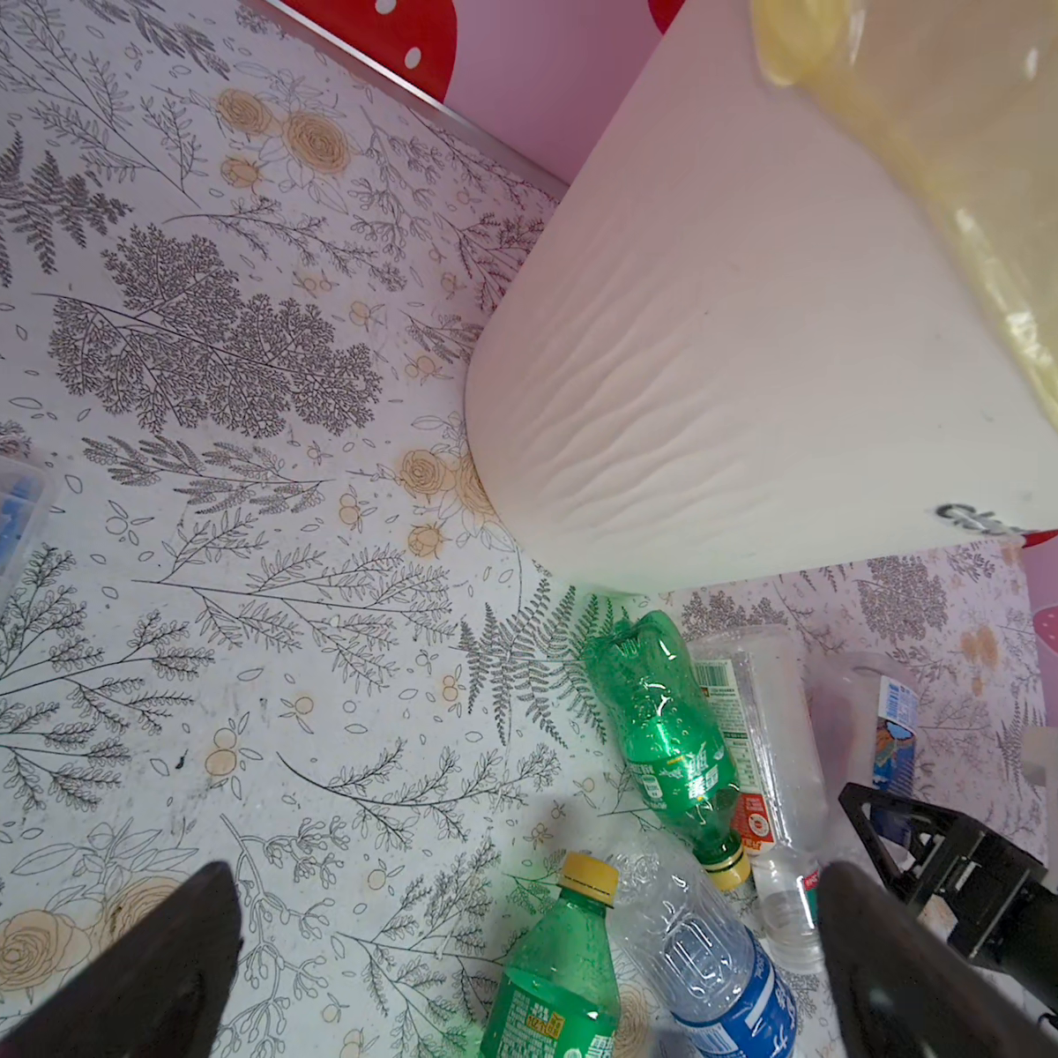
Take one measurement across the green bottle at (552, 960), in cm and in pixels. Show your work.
Physical span ~ 5.4 cm
Opposite edges: (511, 950), (615, 977)
Span in pixels = sqrt((615 - 511)**2 + (977 - 950)**2) = 107 px
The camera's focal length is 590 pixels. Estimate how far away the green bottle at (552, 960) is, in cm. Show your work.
Distance from the camera = focal length * physical span / span in pixels = 590 * 5.4 / 107 = 29.8 cm
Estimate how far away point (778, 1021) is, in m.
0.328
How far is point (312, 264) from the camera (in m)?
0.349
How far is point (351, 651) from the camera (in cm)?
31.6
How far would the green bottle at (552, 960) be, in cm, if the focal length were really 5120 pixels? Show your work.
Distance from the camera = focal length * physical span / span in pixels = 5120 * 5.4 / 107 = 258.4 cm
